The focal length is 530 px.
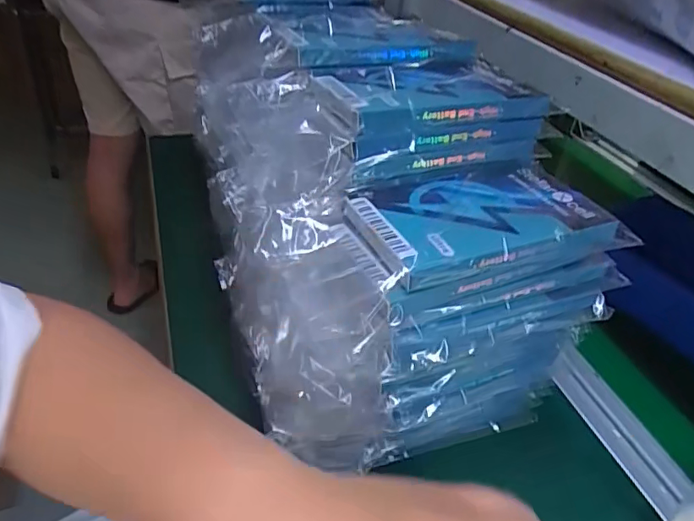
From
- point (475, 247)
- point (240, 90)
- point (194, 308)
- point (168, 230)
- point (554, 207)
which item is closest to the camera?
point (475, 247)

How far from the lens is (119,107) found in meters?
1.201

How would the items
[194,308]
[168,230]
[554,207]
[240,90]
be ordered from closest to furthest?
[554,207], [240,90], [168,230], [194,308]

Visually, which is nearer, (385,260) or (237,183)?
(385,260)

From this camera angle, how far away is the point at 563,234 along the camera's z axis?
28.1 centimetres

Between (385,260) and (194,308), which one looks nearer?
(385,260)

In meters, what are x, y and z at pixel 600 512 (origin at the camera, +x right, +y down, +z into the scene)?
(0.165, 0.164, 0.345)

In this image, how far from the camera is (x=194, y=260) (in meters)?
1.067

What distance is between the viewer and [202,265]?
1.072 m

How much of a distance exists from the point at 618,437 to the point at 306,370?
255 mm

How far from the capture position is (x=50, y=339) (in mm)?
270

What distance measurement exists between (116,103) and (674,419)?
1.214 meters

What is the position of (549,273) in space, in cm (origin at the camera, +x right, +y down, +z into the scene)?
(11.3, 0.7, 29.5)

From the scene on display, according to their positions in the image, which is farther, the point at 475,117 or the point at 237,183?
the point at 237,183

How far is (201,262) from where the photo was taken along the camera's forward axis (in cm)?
106.3

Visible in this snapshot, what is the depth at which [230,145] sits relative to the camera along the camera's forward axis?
1.221 ft

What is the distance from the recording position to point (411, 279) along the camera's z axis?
0.251 m

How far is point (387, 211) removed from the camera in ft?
0.941

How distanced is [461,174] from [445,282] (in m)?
0.088

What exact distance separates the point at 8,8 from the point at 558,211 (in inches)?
91.55

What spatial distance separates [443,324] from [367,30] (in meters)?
0.209

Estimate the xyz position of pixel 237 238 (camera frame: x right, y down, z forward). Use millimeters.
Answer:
(-79, -15, 381)

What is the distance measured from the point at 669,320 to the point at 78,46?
1191 millimetres
